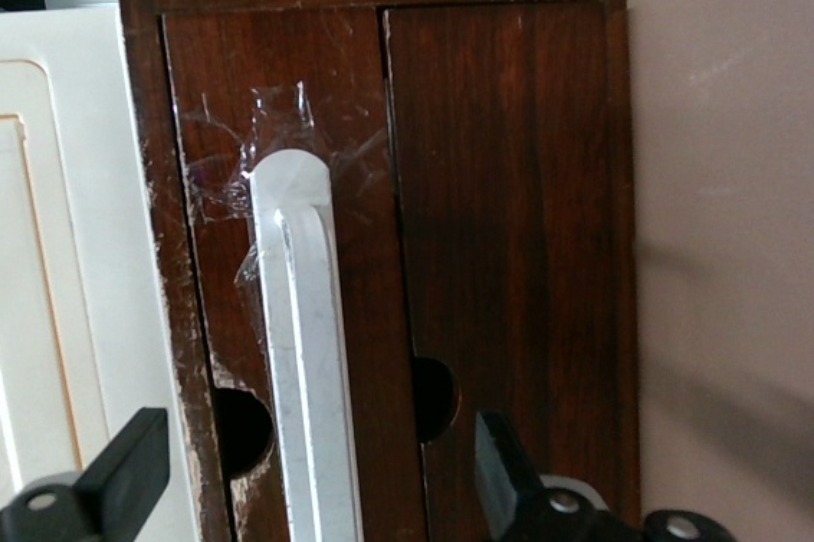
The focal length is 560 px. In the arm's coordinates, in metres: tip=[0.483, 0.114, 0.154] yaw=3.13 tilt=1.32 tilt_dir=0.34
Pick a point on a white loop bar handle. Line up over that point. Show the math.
White loop bar handle: pixel (302, 321)
Where the gripper would land: (759, 297)
Offset right in the picture: about -0.029 m
Offset up in the picture: about 0.004 m
Picture right, in the arm's axes = (cos(yaw), sin(yaw)) = (cos(3.13), sin(3.13)) = (-1.000, 0.012)
Picture up, in the arm's axes = (-sin(yaw), cos(yaw)) = (-0.012, -1.000)
Move = offset right * picture right + offset up * picture up = -0.029 * (-1.000, 0.012) + 0.004 * (-0.012, -1.000) = (0.029, -0.004) m
Target = tip + move = (0.483, 0.114) + (0.029, -0.004) = (0.512, 0.110) m
Length of the move = sqrt(0.029^2 + (-0.004)^2) = 0.029 m
Lined up to begin with (within 0.02 m)? 0.029 >= 0.02, so no
